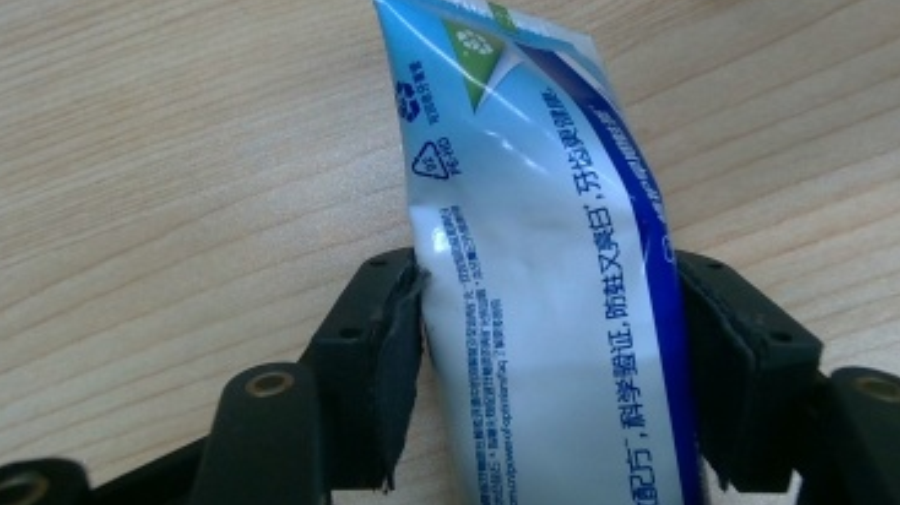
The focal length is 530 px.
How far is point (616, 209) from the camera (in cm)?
7.7
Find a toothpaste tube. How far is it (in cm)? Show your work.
Location: (548, 253)
Endpoints: (429, 276), (666, 236)
Apparent size = √((666 − 429)² + (276 − 236)²) = 240 px
Real size ≈ 3.5 cm
Depth = focal length × real size ÷ apparent size = 530 × 3.5 ÷ 240 = 7.7 cm
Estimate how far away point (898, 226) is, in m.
0.111
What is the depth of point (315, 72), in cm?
13.1
